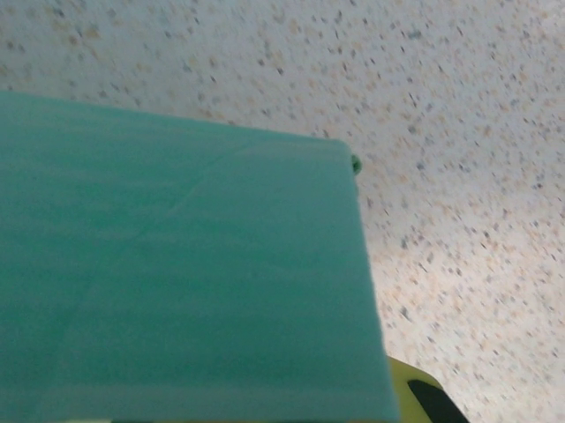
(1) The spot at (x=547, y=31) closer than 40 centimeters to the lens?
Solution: yes
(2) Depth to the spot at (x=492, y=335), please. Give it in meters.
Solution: Looks like 0.173 meters.
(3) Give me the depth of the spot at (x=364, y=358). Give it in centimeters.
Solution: 7.1 centimeters from the camera.
